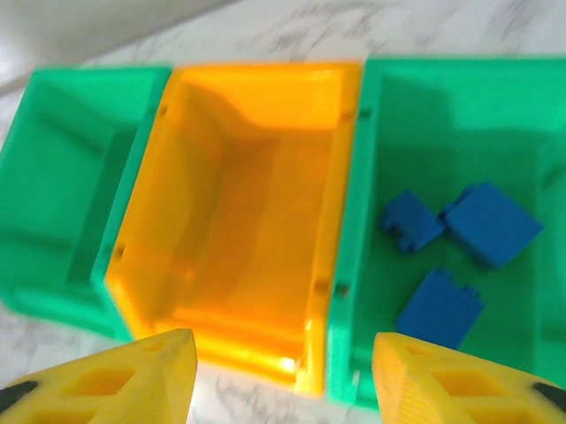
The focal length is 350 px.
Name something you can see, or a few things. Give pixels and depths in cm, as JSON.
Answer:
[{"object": "yellow bin", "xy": [239, 203], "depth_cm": 26.6}]

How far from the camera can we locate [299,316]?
0.755ft

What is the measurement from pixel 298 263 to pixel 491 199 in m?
0.123

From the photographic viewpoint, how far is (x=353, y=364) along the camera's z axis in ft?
0.573

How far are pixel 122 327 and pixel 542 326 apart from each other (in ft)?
0.798

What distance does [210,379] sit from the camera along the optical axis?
0.781 ft

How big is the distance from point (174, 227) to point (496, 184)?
0.688ft

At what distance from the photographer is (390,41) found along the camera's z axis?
277mm

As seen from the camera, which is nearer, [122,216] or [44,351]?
[122,216]

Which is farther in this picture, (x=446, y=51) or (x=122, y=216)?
(x=446, y=51)

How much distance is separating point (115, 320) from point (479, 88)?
24.5 centimetres

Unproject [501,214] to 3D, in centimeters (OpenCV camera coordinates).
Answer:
(11.9, 0.0, 18.8)

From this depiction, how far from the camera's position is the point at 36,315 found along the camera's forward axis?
252mm

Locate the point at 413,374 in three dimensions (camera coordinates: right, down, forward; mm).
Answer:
(25, 31, 67)

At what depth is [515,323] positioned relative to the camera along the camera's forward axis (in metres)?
0.199

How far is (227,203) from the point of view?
0.880ft

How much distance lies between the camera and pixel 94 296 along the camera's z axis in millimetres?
236

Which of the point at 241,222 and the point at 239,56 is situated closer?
the point at 241,222
